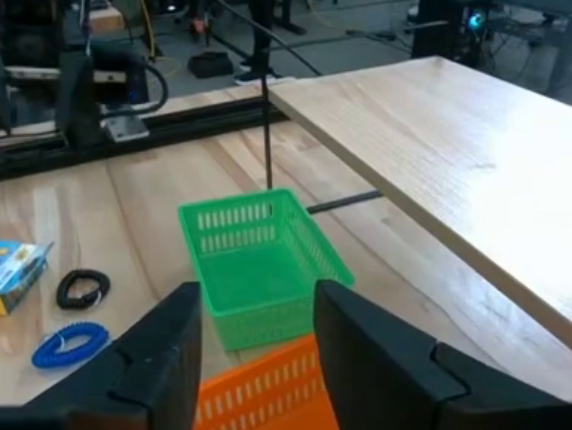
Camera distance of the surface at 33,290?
The z-distance from the camera to the surface at 33,290 is 16.9 inches.

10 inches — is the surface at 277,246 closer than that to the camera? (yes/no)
no

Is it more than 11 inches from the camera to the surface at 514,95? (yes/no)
yes

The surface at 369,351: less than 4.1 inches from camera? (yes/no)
yes

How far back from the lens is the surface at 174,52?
The depth of the surface at 174,52 is 146.2 inches.

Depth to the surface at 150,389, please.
The distance between the lens and the surface at 150,389 is 2.4 inches.

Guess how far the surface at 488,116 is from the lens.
Along the camera's viewing axis, the surface at 488,116 is 15.7 inches out.

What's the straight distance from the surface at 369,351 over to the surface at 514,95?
The distance from the surface at 369,351 to the surface at 514,95 is 16.5 inches.

